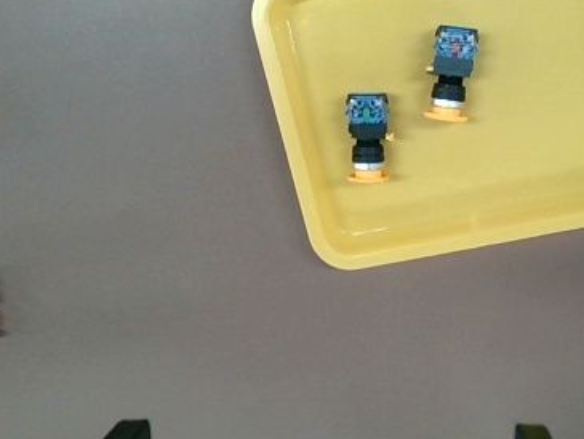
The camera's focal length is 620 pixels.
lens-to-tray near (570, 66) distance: 51 cm
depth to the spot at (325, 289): 62 cm
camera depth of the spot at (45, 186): 65 cm
